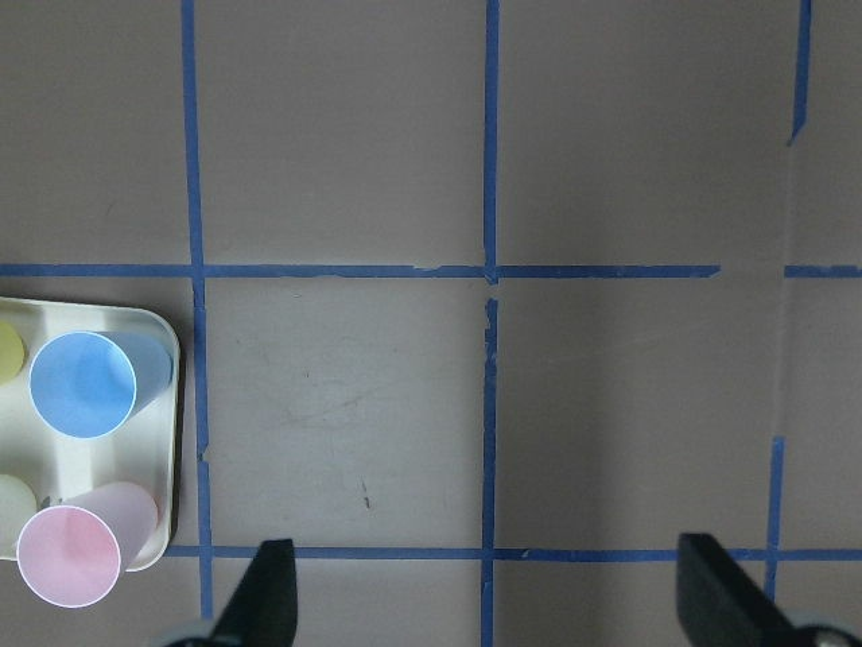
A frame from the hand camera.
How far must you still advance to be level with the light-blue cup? Close to 33.3 centimeters.
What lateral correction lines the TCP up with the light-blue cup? Approximately 28.5 centimeters to the left.
